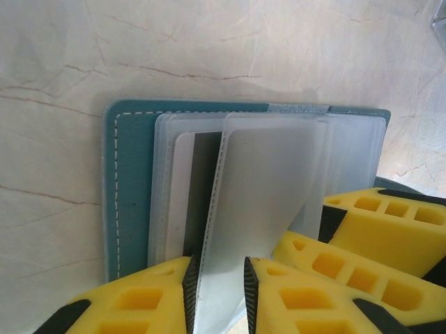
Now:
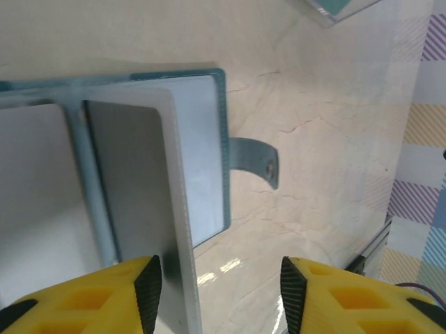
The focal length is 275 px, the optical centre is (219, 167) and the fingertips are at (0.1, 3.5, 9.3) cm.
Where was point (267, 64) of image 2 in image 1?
[409, 107]
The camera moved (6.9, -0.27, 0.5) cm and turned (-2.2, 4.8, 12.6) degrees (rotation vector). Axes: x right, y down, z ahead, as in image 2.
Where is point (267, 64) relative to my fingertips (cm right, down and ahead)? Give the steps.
In image 1: (409, 107)
Lens distortion: small
Without the rotation = (409, 107) rotated by (2.2, -4.8, -12.6) degrees = (361, 63)
Disparity in x = 361 - 267 = 94 px
Pixels from centre = 361 - 219 = 142 px
Depth = (focal length * move right - pixels from centre * move ahead) / disparity = (275 * 6.9 - 142 * 0.5) / 94 = (1897.5 - 71) / 94 = 1826.5 / 94 = 19.4 cm
Right of the camera = (x - centre x) * depth / focal length = (267 - 219) * 19.4 / 275 = 3.4 cm
Down from the camera = (y - centre y) * depth / focal length = (64 - 167) * 19.4 / 275 = -7.3 cm
Offset = (right, down, depth) - fingertips = (3.4, -7.3, 19.4) - (0.1, 3.5, 9.3) = (3.3, -10.8, 10.1) cm
Between the fingers? no
